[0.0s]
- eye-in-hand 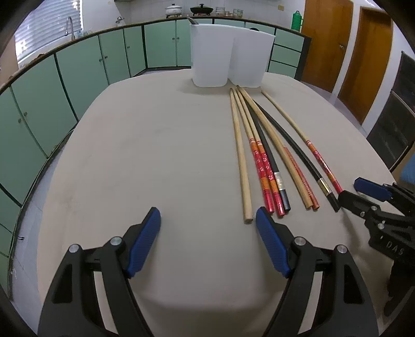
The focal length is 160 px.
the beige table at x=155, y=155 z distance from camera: 15.8 cm
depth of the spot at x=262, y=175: 14.3 cm
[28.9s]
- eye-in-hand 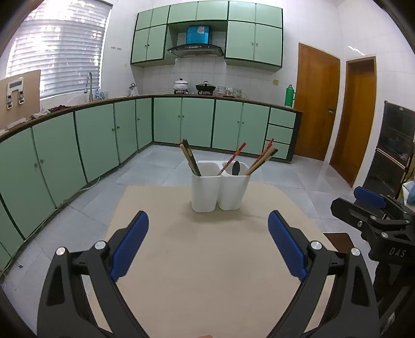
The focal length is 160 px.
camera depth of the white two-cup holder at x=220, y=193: 41.0 cm
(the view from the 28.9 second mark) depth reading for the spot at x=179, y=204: 44.5 cm
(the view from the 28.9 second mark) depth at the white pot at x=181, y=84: 214.5 cm
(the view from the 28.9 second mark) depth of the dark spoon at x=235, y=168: 43.4 cm
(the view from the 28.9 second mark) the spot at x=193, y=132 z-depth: 224.3 cm
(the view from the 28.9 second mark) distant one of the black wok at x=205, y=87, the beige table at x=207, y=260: The black wok
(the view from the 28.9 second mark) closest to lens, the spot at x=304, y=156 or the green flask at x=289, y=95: The green flask at x=289, y=95
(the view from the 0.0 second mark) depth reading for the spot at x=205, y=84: 26.2 cm
